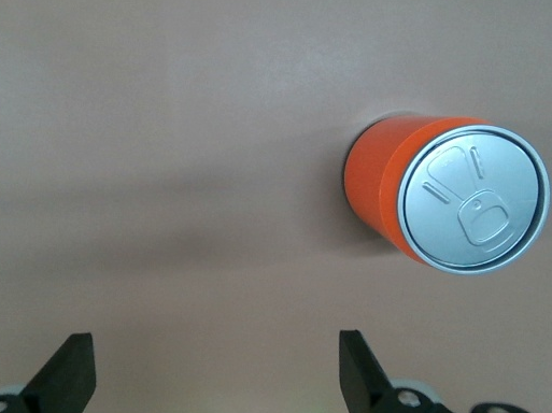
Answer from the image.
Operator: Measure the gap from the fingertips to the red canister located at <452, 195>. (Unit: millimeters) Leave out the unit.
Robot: 369
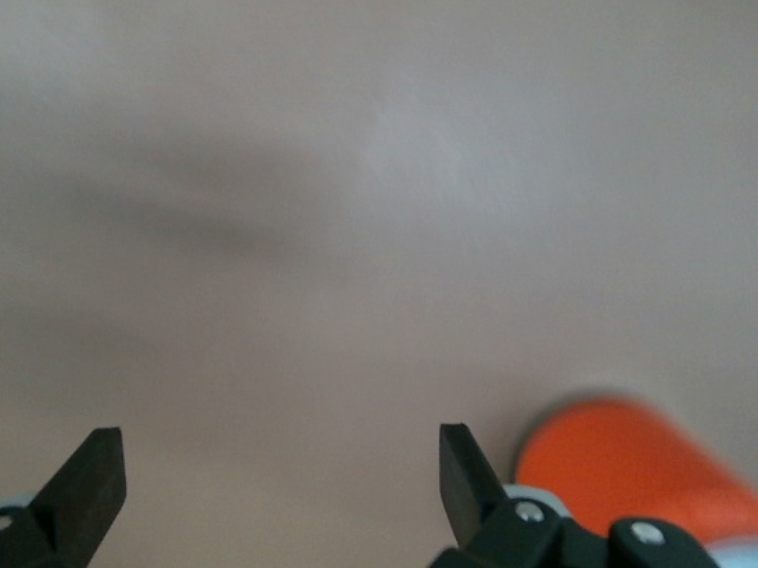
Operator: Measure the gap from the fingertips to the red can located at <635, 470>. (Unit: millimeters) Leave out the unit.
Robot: 398
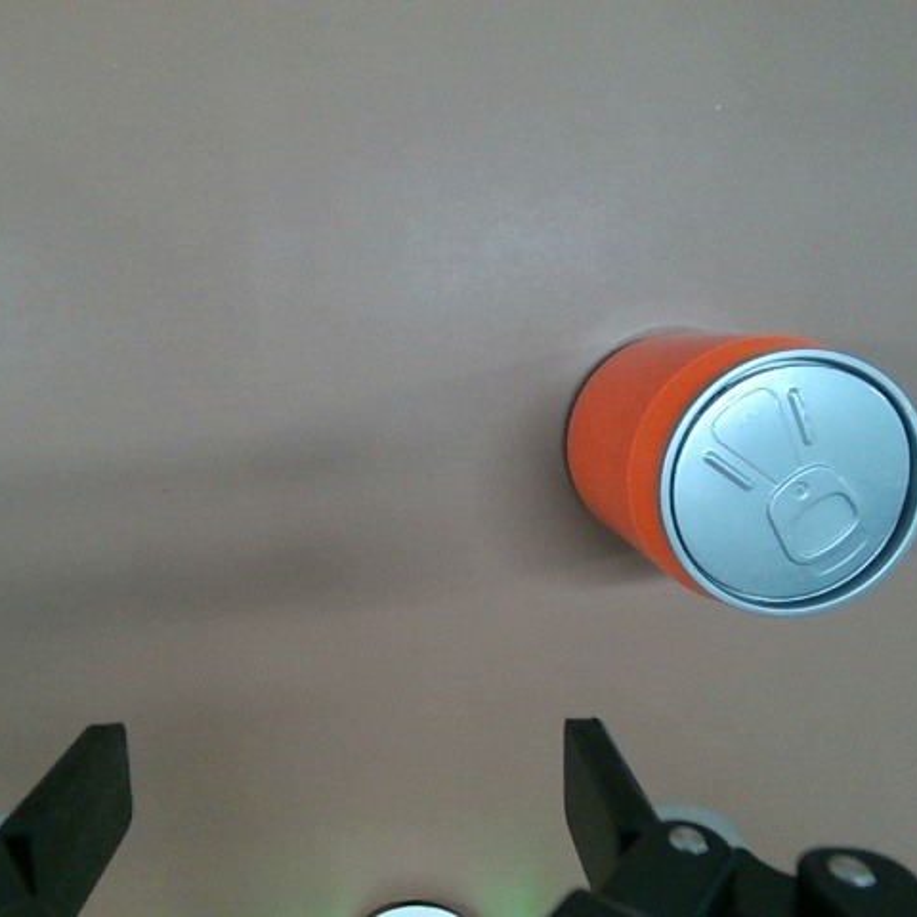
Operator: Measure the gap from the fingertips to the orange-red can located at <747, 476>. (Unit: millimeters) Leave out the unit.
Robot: 363
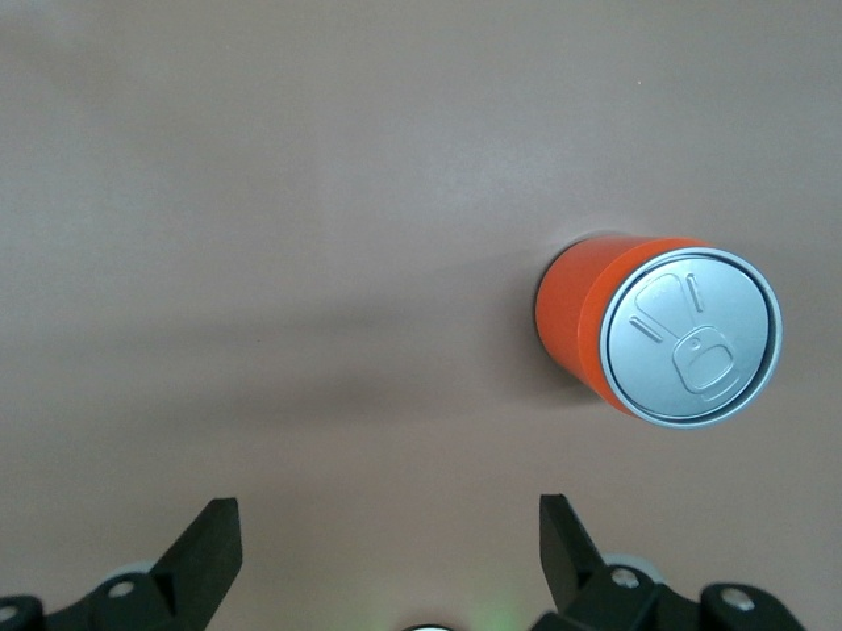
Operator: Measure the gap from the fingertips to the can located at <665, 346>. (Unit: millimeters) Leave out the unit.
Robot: 367
